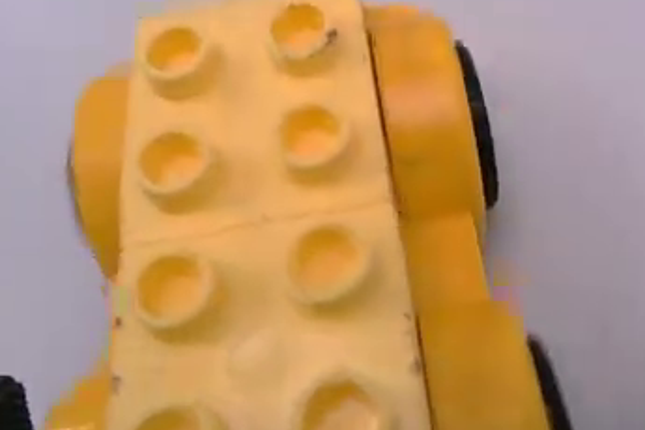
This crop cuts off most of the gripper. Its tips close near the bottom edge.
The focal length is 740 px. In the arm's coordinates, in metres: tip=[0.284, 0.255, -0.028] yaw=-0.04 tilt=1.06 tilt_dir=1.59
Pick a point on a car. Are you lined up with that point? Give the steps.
Car: pixel (281, 307)
Where the gripper would land if lowered straight down: (381, 413)
Error right in the picture ≈ -0.007 m
Error up in the picture ≈ 0.004 m
Picture right, in the arm's axes = (cos(yaw), sin(yaw)) = (cos(-0.04), sin(-0.04)) = (0.999, -0.040)
Picture up, in the arm's axes = (-sin(yaw), cos(yaw)) = (0.040, 0.999)
Move = error right × picture right + error up × picture up = -0.007 × (0.999, -0.040) + 0.004 × (0.040, 0.999) = (-0.007, 0.004) m
Target = tip + move = (0.284, 0.255) + (-0.007, 0.004) = (0.277, 0.259) m
Distance to move = √((-0.007)² + 0.004²) = 0.008 m
Lined up (within 0.02 m)? 0.008 < 0.02, so yes
